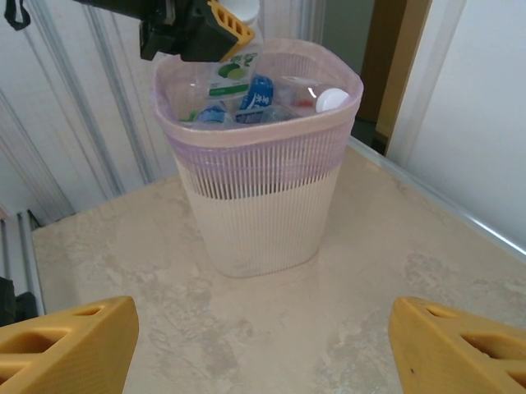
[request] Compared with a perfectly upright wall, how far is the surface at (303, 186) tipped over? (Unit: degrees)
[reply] 5
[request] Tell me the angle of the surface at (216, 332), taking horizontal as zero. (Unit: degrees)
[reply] 0
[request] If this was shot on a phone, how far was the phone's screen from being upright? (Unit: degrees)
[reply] 44
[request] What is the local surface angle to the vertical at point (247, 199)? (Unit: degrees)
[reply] 5
